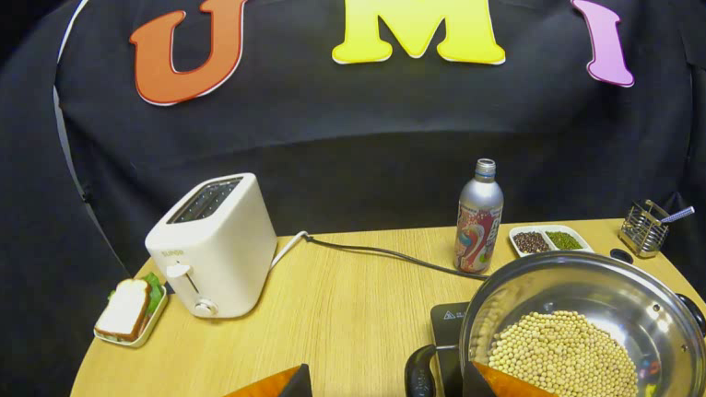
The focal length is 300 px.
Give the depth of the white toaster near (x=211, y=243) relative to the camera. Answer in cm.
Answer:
30.4 cm
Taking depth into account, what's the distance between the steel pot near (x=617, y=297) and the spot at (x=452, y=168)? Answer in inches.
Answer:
16.7 in
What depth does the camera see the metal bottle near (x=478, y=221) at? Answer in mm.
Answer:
345 mm
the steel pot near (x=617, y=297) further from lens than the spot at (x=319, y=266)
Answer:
No
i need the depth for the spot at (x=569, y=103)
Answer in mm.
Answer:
506 mm
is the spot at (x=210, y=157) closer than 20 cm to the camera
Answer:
No
